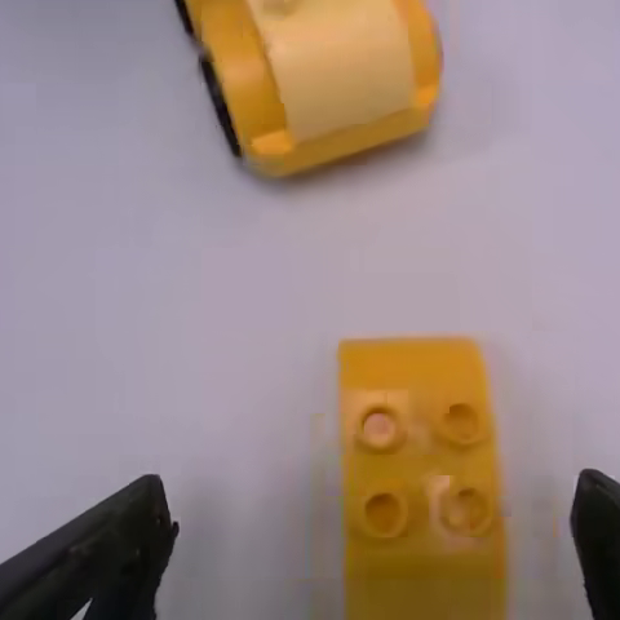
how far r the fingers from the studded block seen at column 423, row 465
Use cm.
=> about 1.2 centimetres
